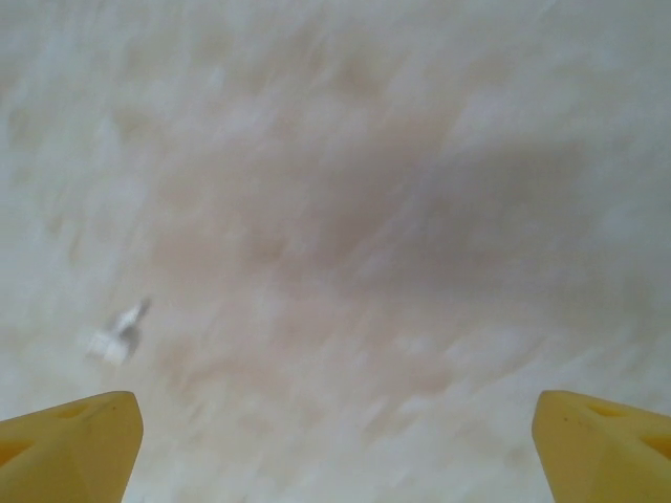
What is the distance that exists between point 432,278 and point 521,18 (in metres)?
0.19

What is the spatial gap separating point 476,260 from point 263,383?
136mm

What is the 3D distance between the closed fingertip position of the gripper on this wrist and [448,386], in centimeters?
13.7

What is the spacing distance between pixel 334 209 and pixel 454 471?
0.15 m

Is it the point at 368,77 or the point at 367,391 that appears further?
the point at 368,77

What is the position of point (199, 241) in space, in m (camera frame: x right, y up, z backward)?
(-0.084, 0.009, -0.255)

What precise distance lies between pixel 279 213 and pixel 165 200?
0.08 metres

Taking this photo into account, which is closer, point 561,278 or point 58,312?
point 561,278

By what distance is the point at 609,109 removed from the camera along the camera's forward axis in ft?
0.81

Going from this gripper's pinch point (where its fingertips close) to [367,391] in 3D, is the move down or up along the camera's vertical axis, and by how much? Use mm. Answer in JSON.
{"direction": "down", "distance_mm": 36}

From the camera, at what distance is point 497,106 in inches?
10.07

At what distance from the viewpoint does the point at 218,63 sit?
0.965ft

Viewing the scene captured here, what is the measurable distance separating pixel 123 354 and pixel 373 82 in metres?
0.23

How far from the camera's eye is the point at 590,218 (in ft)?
0.75

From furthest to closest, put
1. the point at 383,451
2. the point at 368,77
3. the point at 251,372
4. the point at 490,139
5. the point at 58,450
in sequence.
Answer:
the point at 368,77 > the point at 490,139 > the point at 251,372 > the point at 383,451 > the point at 58,450

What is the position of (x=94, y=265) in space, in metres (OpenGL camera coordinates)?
(-0.153, -0.006, -0.260)

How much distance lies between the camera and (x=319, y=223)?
0.25 metres

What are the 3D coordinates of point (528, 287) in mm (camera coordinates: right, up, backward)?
(105, -17, -222)

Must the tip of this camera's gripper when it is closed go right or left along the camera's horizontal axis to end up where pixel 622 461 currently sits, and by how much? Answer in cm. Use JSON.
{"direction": "right", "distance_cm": 4.6}

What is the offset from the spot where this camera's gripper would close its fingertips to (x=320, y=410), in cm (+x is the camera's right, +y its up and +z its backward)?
(-0.9, -4.6, -12.5)

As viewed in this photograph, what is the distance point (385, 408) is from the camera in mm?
214

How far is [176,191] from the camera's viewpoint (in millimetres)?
268

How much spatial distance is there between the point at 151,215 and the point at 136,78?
0.11m

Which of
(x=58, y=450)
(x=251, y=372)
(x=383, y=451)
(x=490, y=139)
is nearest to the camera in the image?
(x=58, y=450)

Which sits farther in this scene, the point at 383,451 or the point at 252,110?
the point at 252,110

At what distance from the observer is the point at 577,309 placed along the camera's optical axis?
21.6cm

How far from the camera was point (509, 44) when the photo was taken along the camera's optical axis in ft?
0.88
